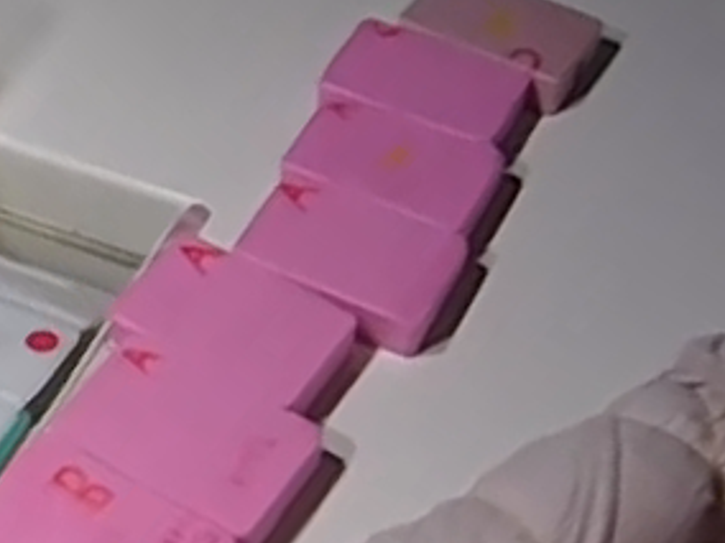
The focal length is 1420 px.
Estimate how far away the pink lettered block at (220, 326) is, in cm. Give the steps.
Endpoints: (140, 275), (337, 375)
Real size: about 7.1 cm
Apparent size = sqrt((337 - 140)^2 + (375 - 275)^2) = 221 px
Distance = focal length * real size / apparent size = 1420 * 7.1 / 221 = 45.6 cm
